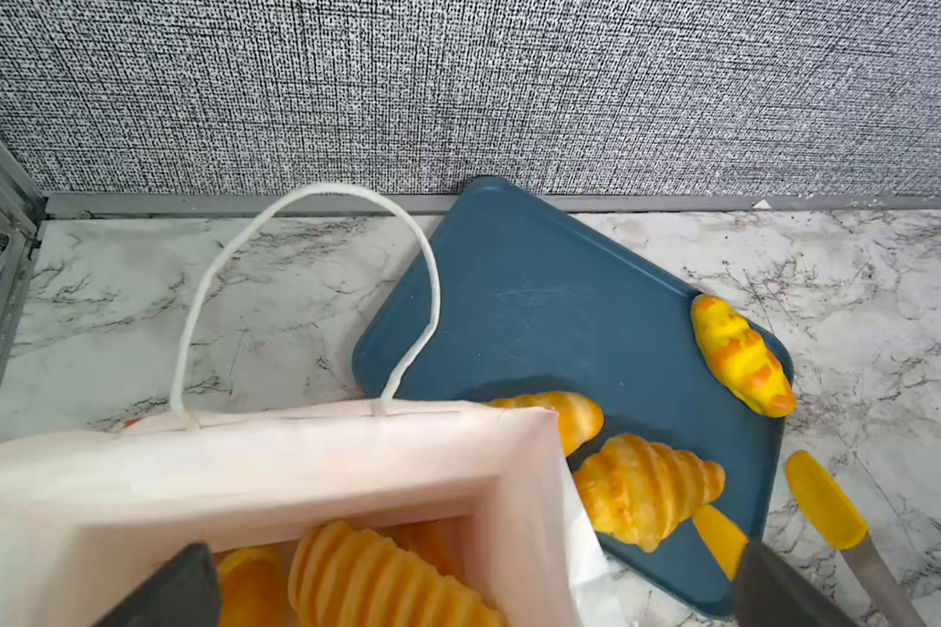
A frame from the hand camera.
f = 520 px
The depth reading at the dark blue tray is 51 cm.
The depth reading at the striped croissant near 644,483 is 38 cm.
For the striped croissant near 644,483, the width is 9 cm.
